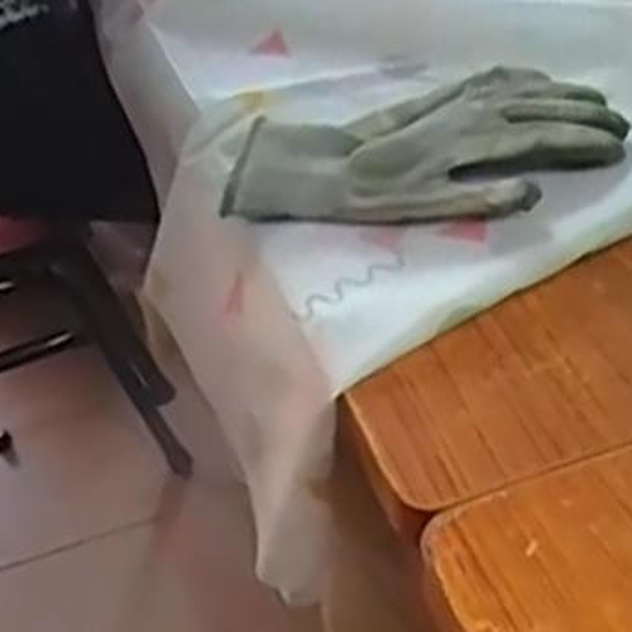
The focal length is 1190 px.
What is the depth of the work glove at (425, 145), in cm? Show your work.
Opposite edges: (220, 211), (630, 124)
Physical size ≈ 22.7 cm
Size in pixels = √((630 - 220)² + (211 - 124)²) = 419 px
Distance = focal length × physical size / size in pixels = 1190 × 22.7 / 419 = 64.5 cm
